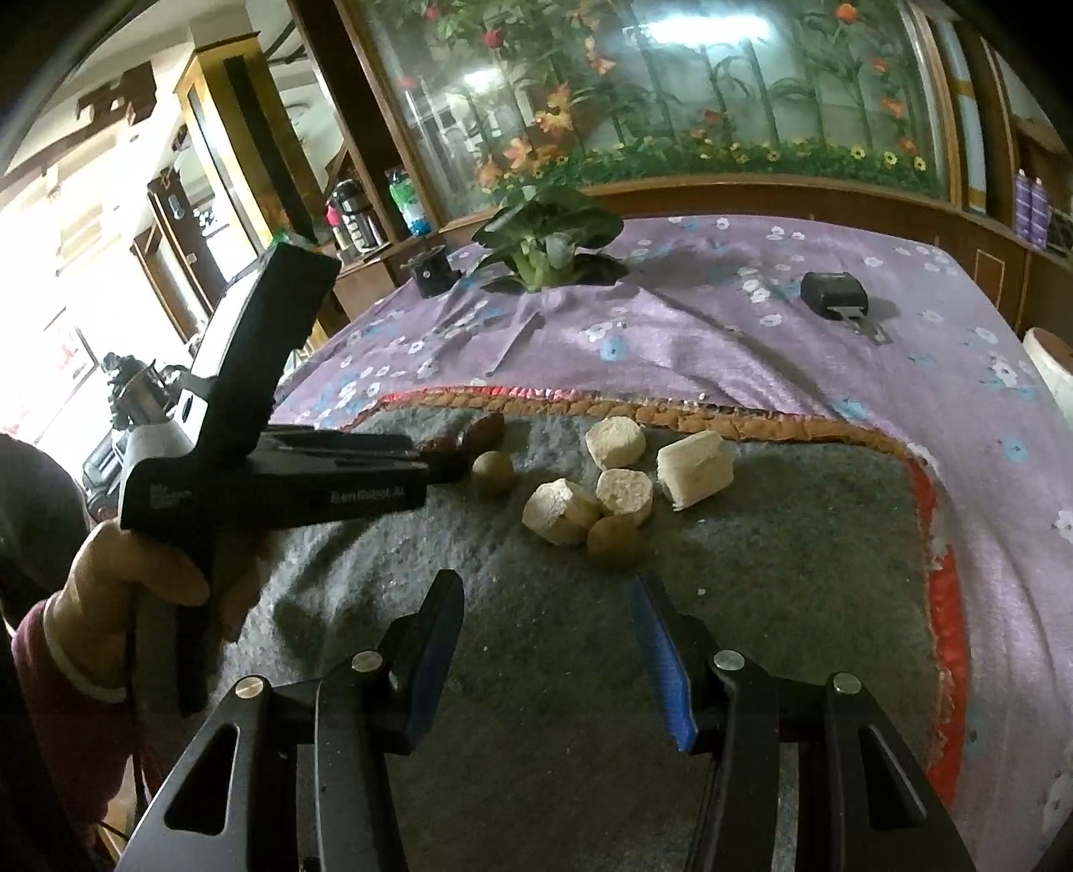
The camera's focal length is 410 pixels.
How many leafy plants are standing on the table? One.
For this image, determine the depth of the brown fruit at (x=614, y=536). In centimetres, please. No need to be exact. 16 cm
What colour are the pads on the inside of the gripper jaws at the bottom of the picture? The pads are blue.
How wide does the hand have to open to take the brown fruit at (x=614, y=536)? In centimetres, please. No need to be exact. 2 cm
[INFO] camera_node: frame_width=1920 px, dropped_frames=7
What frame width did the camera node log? The logged frame width is 1920 px.
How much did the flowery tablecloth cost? Can't tell from the photo.
